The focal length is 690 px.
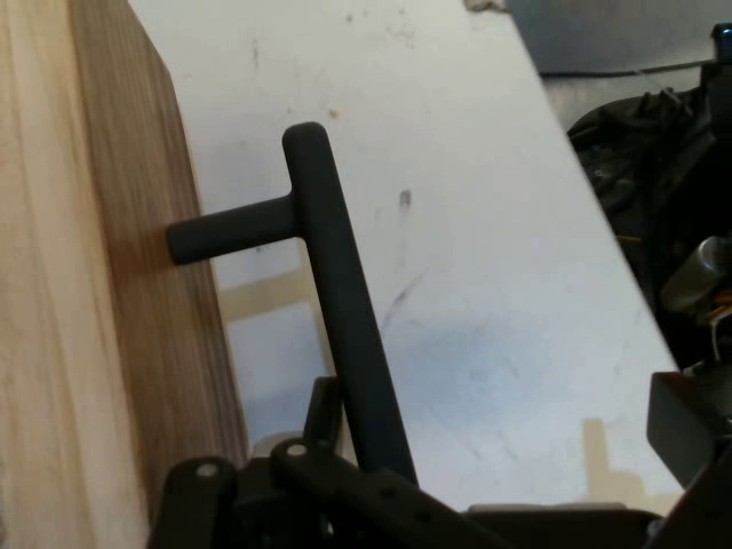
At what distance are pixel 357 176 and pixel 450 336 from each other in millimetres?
76

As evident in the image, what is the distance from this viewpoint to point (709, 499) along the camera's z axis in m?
0.105

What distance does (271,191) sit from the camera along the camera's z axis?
28.5 cm

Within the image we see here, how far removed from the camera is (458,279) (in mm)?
267

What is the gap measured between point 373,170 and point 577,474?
0.454 feet

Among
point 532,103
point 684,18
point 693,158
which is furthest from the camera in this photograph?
point 684,18

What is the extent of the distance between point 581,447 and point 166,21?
0.250 m

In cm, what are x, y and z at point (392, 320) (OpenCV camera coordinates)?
(1.0, 1.8, 26.4)

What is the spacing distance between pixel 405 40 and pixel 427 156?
5.5 centimetres

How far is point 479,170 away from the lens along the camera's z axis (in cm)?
27.9

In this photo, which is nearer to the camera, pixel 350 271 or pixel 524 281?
pixel 350 271

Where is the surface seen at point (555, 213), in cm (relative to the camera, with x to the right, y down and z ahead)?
(7.3, -2.4, 27.0)

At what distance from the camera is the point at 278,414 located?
258 millimetres

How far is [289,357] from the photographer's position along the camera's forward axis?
26.4cm

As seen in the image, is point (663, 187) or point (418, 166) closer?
point (418, 166)

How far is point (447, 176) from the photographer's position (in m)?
0.279

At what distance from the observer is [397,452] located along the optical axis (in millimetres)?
170

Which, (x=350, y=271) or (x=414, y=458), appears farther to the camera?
(x=414, y=458)

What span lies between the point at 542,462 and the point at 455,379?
0.041 metres

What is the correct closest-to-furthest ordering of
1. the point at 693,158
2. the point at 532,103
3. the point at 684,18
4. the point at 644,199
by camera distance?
the point at 532,103 → the point at 693,158 → the point at 644,199 → the point at 684,18

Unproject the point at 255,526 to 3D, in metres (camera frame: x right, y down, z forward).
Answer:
(-0.020, 0.045, 0.124)

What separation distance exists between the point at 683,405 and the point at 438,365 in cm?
11.7

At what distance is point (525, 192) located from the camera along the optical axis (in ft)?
0.899
